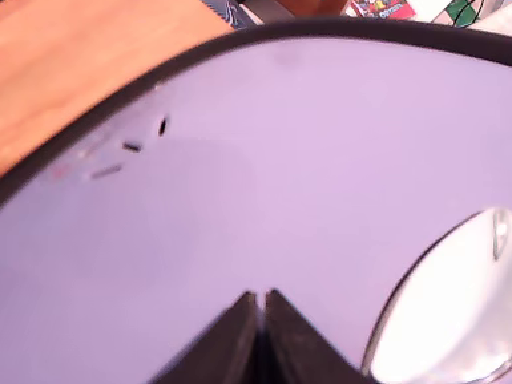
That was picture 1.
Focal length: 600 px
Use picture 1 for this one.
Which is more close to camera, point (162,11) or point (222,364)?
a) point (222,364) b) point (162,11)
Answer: a) point (222,364)
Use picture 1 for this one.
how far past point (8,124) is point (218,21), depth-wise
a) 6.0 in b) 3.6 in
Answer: b) 3.6 in
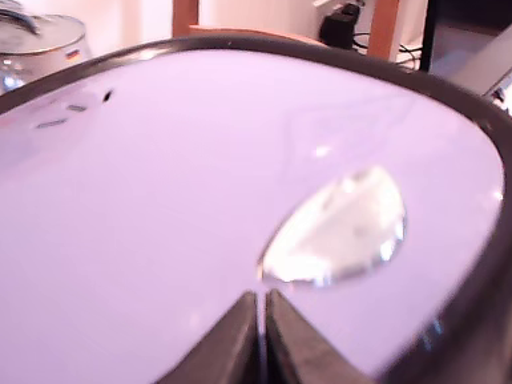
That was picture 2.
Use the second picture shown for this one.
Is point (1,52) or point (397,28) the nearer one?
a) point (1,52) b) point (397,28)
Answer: a) point (1,52)
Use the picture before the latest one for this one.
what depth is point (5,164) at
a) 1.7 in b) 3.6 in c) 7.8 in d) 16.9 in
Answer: d) 16.9 in
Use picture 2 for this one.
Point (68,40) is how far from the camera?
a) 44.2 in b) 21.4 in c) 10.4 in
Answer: b) 21.4 in
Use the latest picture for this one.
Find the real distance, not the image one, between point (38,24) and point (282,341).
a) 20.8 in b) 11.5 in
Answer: a) 20.8 in
